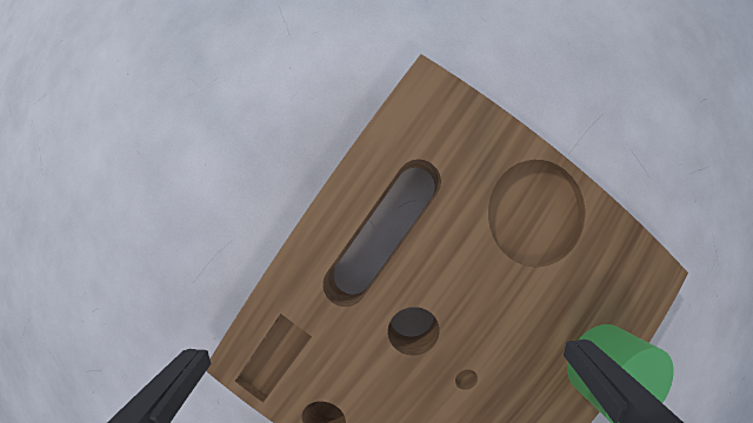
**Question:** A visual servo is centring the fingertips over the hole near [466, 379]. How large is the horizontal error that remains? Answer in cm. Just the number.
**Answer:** 5.0

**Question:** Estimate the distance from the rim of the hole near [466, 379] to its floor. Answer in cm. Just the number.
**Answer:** 0.5

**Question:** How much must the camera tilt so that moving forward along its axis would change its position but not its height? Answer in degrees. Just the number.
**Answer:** 87

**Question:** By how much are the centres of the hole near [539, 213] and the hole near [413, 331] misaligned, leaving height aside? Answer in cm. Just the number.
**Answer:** 7.3

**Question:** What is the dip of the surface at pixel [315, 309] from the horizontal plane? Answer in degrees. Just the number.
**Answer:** 0

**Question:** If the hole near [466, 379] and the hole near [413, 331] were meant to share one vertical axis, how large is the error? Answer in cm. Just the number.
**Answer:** 3.4

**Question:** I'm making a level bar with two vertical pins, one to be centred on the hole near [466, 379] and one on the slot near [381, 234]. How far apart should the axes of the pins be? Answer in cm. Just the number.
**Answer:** 7.5

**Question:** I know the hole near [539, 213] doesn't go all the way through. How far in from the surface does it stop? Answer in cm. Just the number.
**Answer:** 0.7

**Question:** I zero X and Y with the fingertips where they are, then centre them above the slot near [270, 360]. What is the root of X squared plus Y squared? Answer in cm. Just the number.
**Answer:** 6.2

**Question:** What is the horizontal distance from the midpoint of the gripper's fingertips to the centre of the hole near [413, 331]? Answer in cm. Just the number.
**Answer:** 1.6

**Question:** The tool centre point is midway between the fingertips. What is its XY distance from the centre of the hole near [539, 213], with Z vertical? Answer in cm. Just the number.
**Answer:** 7.3

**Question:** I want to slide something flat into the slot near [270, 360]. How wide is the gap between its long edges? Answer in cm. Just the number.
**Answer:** 1.7

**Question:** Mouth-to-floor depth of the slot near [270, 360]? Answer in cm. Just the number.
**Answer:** 0.7

